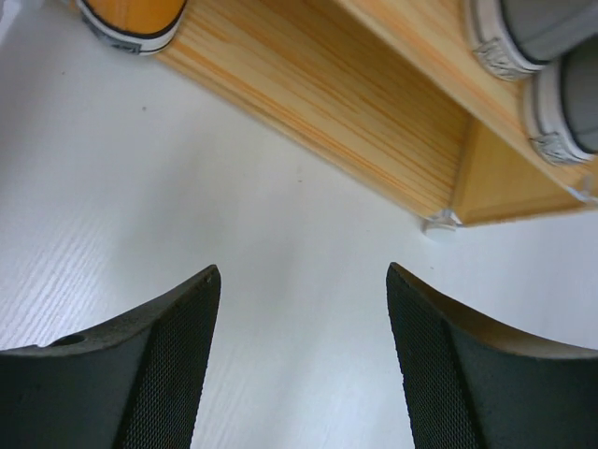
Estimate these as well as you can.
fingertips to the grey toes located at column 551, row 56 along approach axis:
14 centimetres
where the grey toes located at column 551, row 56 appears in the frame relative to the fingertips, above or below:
Above
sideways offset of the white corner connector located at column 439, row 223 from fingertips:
14 centimetres right
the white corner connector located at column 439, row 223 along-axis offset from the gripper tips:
17 centimetres
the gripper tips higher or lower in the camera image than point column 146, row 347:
Higher
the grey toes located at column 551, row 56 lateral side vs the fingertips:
Right
